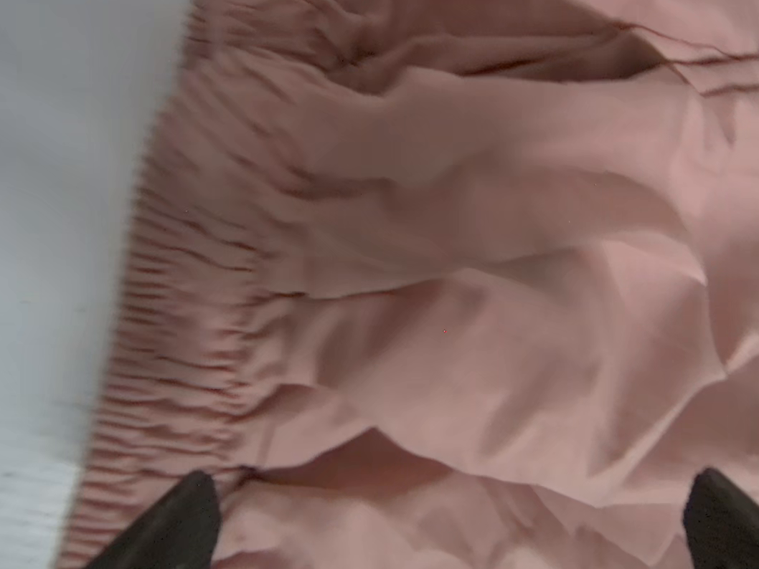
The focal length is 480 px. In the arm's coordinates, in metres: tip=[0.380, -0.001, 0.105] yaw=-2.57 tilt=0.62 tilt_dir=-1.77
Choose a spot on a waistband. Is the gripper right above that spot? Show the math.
Waistband: pixel (182, 281)
Spot straight below the gripper: (360, 393)
Gap right in the image ≈ -0.047 m
Gap up in the image ≈ 0.030 m
Image right, in the arm's axes = (cos(yaw), sin(yaw)) = (cos(-2.57), sin(-2.57)) = (-0.841, -0.541)
Image up, in the arm's axes = (-sin(yaw), cos(yaw)) = (0.541, -0.841)
Move = gap right × image right + gap up × image up = -0.047 × (-0.841, -0.541) + 0.030 × (0.541, -0.841) = (0.056, 0.000) m
Goal = tip + move = (0.380, -0.001) + (0.056, 0.000) = (0.436, -0.001) m
Length of the move = √(0.056² + 0.000²) = 0.056 m
Lined up (within 0.02 m)? 0.056 ≥ 0.02, so no
